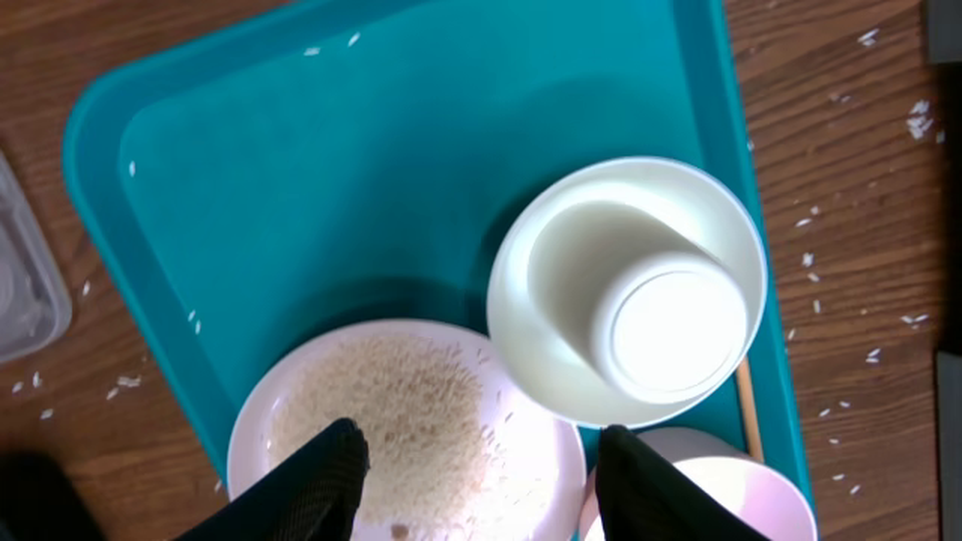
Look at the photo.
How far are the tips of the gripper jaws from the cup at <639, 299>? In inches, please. Estimated at 4 inches.
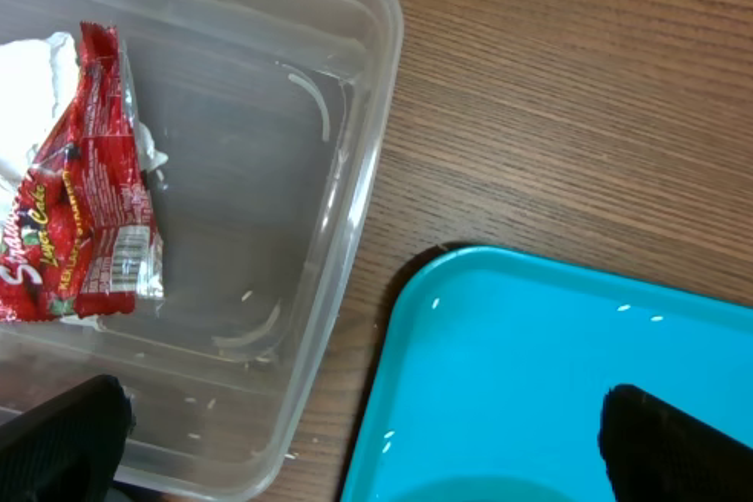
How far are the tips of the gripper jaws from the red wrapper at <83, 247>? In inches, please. Estimated at 7 inches.
